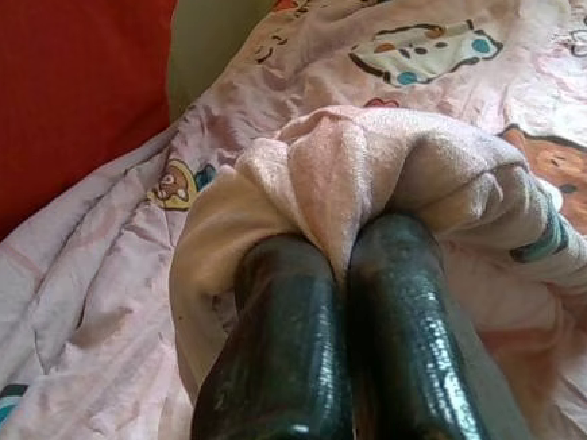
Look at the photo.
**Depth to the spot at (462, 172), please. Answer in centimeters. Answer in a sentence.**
From where the picture was taken, the spot at (462, 172) is about 9.6 centimeters away.

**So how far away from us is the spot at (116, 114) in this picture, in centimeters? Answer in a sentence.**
The distance between the lens and the spot at (116, 114) is 61.3 centimeters.

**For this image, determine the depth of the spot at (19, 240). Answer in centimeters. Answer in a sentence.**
The spot at (19, 240) lies at roughly 50.9 centimeters from the camera.

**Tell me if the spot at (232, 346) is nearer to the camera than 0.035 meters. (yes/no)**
no

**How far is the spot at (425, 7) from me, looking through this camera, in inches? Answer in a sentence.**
In camera coordinates, the spot at (425, 7) has a depth of 33.1 inches.

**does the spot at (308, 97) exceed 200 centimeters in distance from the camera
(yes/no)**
no

